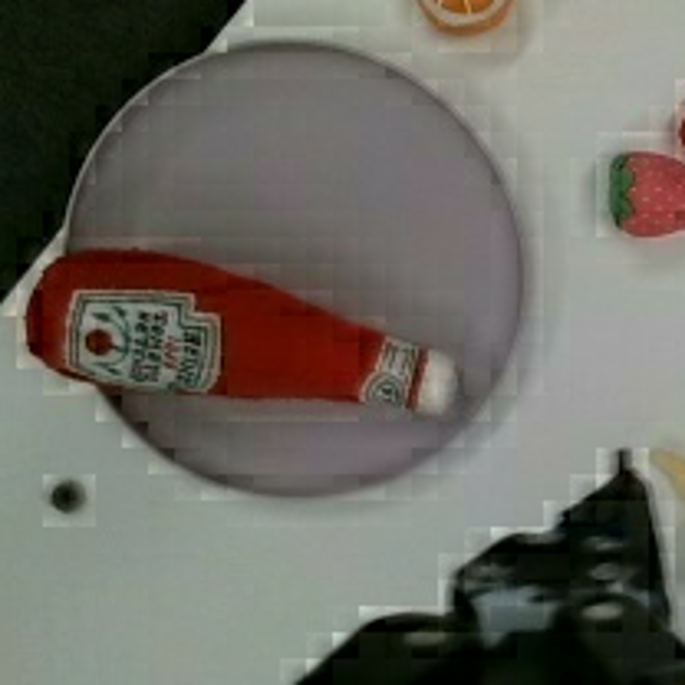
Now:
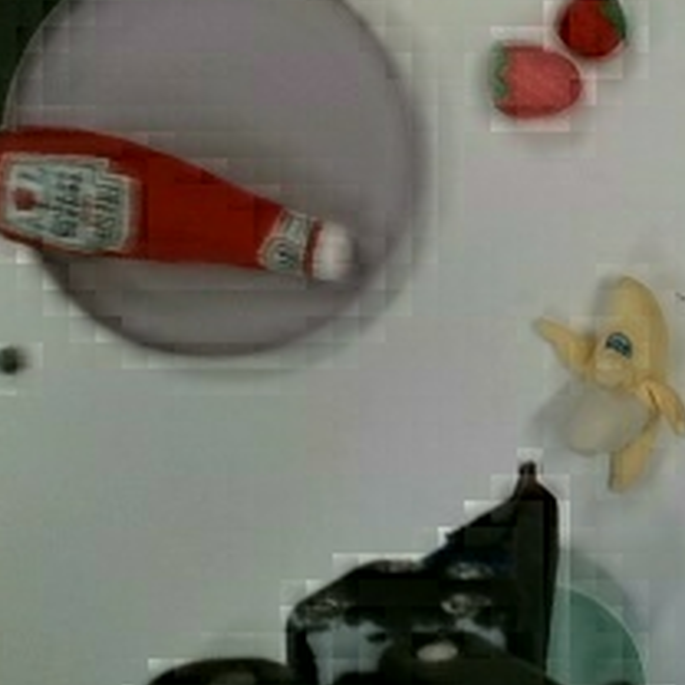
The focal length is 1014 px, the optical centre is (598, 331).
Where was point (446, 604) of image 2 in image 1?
on the gripper
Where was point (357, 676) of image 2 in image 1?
on the gripper
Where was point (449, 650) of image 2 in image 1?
on the gripper
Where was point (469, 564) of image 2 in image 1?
on the gripper
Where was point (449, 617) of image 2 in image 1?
on the gripper
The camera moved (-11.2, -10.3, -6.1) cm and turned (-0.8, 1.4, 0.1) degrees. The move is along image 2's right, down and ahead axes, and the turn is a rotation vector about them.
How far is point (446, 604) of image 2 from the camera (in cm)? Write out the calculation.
Same point in image 1: it moves with the camera, so can't triangulate
Depth ≈ 11.3 cm
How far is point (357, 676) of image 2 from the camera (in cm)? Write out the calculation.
Same point in image 1: it moves with the camera, so can't triangulate
Depth ≈ 10.6 cm
